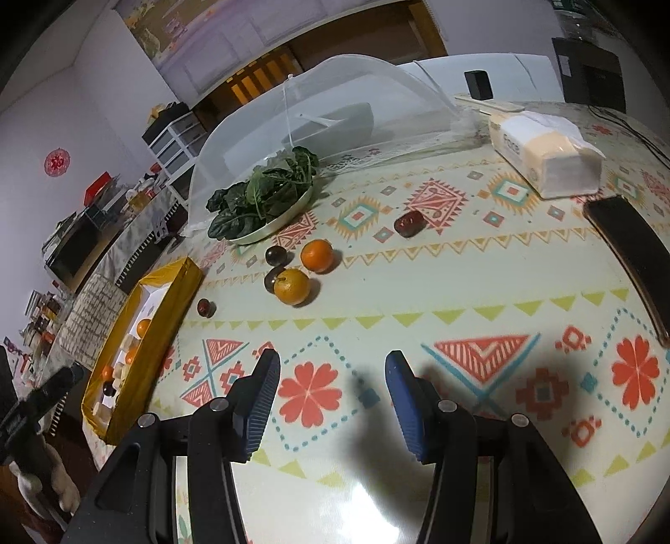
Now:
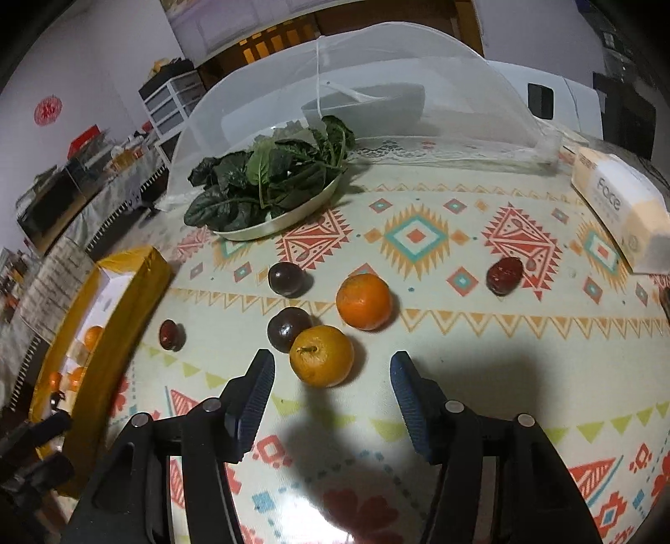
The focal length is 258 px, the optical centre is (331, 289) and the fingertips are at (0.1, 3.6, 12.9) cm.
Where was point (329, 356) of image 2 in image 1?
[293, 282]
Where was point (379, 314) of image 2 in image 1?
[324, 260]
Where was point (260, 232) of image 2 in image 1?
[261, 235]
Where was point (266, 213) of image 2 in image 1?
[264, 222]
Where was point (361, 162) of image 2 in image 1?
[329, 175]
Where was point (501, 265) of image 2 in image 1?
[402, 217]
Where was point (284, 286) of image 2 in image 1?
[274, 259]
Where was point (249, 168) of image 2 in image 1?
[248, 193]
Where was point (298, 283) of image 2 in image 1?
[283, 257]
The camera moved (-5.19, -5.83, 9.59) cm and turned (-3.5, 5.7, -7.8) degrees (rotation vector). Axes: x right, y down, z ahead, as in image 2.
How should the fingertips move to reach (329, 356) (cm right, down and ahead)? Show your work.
Same point in image 1: (293, 282)
Lens distortion: small
Corrected for the turn = (293, 282) rotated by (3.5, -5.7, 7.8) degrees = (269, 259)
Disparity in y = 259 - 356 = -97 px
Pixels from centre = 259 - 289 = -30 px
Depth = (focal length · move down - pixels from centre · move ahead) / disparity = (258 · (-5.83) - (-30) · 9.59) / (-97) = (-1504.14 - (-287.7)) / (-97) = -1216.44 / (-97) = 12.5 cm
Right of the camera = (x - centre x) · depth / focal length = (329 - 331) · 12.5 / 258 = -0.1 cm
Down from the camera = (y - centre y) · depth / focal length = (356 - 289) · 12.5 / 258 = 3.2 cm
From the fingertips = (right, down, depth) - fingertips = (-0.1, 3.2, 12.5) - (0.1, 3.6, 12.9) = (-0.2, -0.4, -0.4) cm
Would closing now pinch that exact spot? yes
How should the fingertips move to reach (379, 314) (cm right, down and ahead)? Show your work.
Same point in image 1: (324, 260)
Lens distortion: small
Corrected for the turn = (324, 260) rotated by (3.5, -5.7, 7.8) degrees = (303, 241)
Disparity in x = 303 - 379 = -76 px
Pixels from centre = 303 - 331 = -28 px
Depth = (focal length · move right - pixels from centre · move ahead) / disparity = (258 · (-5.19) - (-28) · 9.59) / (-76) = (-1339.02 - (-268.52)) / (-76) = -1070.5 / (-76) = 14.1 cm
Right of the camera = (x - centre x) · depth / focal length = (379 - 331) · 14.1 / 258 = 2.6 cm
Down from the camera = (y - centre y) · depth / focal length = (314 - 289) · 14.1 / 258 = 1.4 cm
From the fingertips = (right, down, depth) - fingertips = (2.6, 1.4, 14.1) - (0.1, 3.6, 12.9) = (2.5, -2.2, 1.2) cm
Would closing now pinch that exact spot? no
